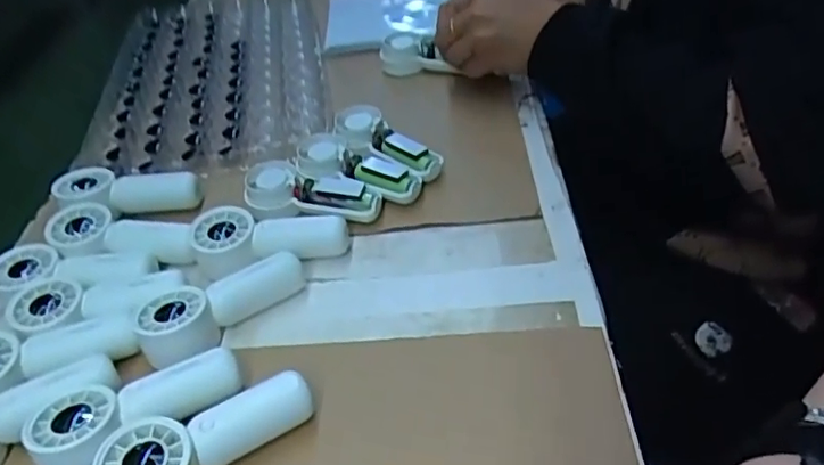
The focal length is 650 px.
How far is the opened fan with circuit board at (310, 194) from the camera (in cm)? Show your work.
Opposite edges: (244, 188), (381, 195)
True span ≈ 10.7 cm
Span in pixels = √((381 − 244)² + (195 − 188)²) = 137 px
Distance from the camera = focal length × true span / span in pixels = 650 × 10.7 / 137 = 50.8 cm
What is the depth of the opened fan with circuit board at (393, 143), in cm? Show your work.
Opposite edges: (335, 115), (443, 166)
True span ≈ 10.1 cm
Span in pixels = √((443 − 335)² + (166 − 115)²) = 119 px
Distance from the camera = focal length × true span / span in pixels = 650 × 10.1 / 119 = 55.2 cm
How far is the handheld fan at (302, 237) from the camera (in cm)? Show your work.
Opposite edges: (192, 249), (345, 219)
True span ≈ 11.4 cm
Span in pixels = √((345 − 192)² + (249 − 219)²) = 156 px
Distance from the camera = focal length × true span / span in pixels = 650 × 11.4 / 156 = 47.5 cm
